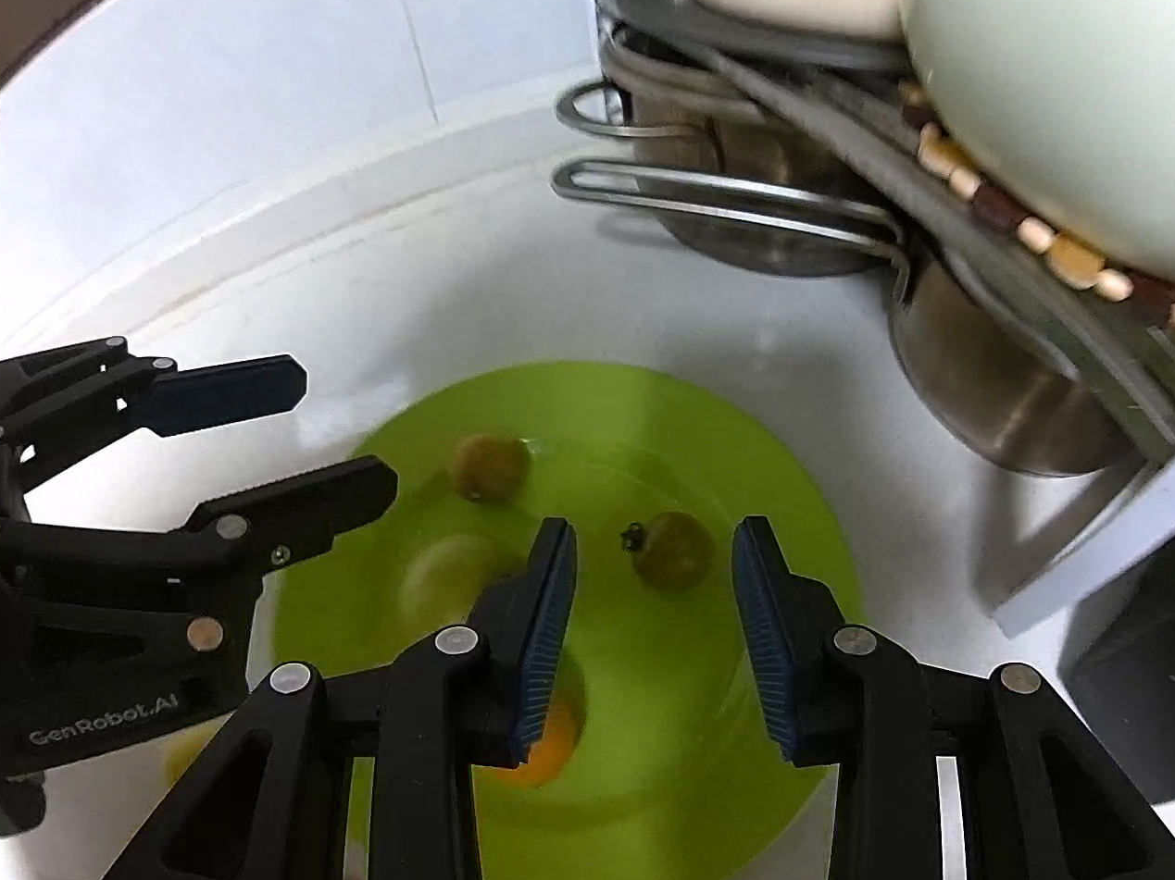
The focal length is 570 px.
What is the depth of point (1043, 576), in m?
0.135
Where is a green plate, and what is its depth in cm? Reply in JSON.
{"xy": [673, 788], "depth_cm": 14.8}
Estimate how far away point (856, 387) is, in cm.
25.8
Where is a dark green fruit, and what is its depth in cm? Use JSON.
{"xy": [673, 546], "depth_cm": 18.8}
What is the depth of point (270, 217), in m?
0.337
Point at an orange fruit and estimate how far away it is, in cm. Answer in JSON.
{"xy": [550, 751], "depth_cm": 14.3}
